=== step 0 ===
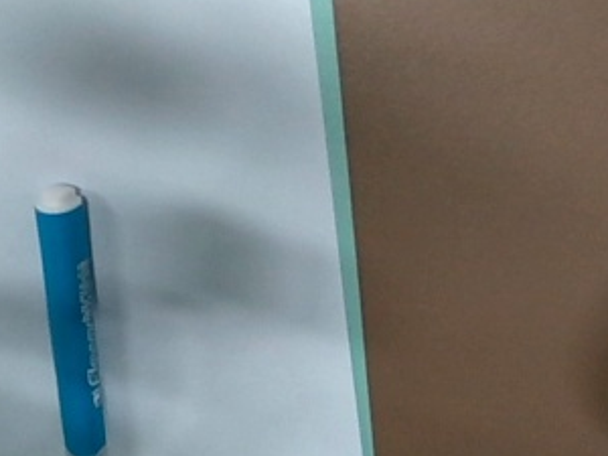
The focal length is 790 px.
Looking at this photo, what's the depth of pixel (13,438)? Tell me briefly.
The camera is 0.283 meters from pixel (13,438).
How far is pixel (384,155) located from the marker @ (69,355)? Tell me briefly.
About 0.126 meters apart.
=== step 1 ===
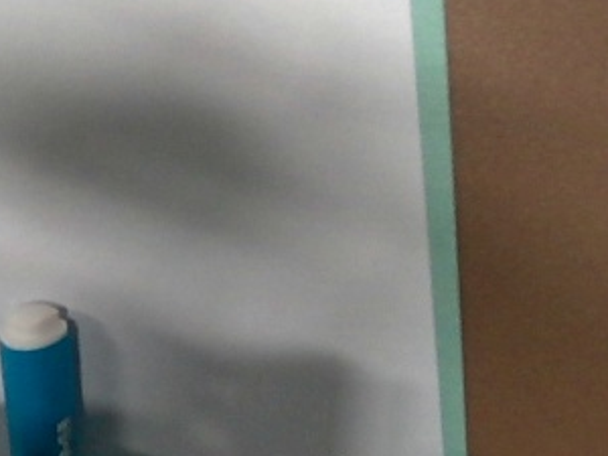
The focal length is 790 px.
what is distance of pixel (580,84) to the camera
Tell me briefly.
0.180 meters.
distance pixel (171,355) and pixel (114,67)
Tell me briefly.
Around 0.067 meters, point to point.
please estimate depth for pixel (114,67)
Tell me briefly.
0.162 meters.
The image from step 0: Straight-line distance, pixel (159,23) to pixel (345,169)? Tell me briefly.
I get 0.079 meters.
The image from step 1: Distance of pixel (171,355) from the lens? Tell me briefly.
0.181 meters, roughly.
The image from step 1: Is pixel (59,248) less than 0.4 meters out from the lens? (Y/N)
Y.
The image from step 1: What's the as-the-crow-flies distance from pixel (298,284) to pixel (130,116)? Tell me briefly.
I get 0.054 meters.
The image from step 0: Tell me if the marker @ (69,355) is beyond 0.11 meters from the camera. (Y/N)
Y.
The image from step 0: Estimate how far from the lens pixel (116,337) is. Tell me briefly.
Maybe 0.275 meters.
